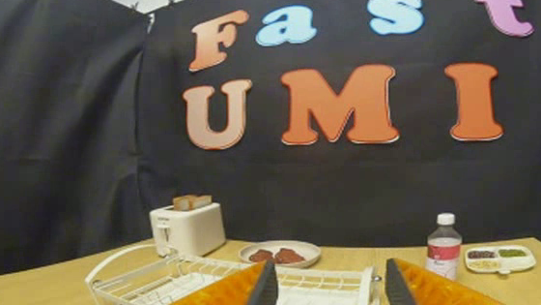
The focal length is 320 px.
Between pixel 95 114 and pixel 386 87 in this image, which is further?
pixel 95 114

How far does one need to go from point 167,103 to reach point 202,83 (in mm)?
191

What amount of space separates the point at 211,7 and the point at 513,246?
4.836ft

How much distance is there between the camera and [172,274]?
2.065 feet

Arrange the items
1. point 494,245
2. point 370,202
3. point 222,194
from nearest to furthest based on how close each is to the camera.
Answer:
point 494,245
point 370,202
point 222,194

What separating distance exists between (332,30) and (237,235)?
0.871 m

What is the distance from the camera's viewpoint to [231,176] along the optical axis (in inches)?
43.23

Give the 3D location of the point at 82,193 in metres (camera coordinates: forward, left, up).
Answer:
(1.082, 0.749, -0.176)

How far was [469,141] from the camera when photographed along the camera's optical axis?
772 mm

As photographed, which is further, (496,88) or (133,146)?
(133,146)

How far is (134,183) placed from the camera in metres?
1.270

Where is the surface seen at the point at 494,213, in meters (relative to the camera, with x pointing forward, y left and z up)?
(0.722, -0.628, -0.203)

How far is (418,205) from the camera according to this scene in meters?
0.821

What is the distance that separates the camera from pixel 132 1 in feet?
5.140

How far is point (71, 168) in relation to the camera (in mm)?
1058

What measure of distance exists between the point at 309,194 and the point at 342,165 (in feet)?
0.480

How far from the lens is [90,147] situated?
1.139 metres

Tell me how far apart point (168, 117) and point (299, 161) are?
610 mm

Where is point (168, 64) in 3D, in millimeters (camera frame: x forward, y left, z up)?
(1294, 458, 435)

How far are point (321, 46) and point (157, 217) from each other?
777mm

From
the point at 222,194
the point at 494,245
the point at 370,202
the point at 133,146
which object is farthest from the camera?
the point at 133,146

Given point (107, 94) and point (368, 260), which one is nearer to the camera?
point (368, 260)

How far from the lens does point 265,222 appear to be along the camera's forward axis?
102.8 cm
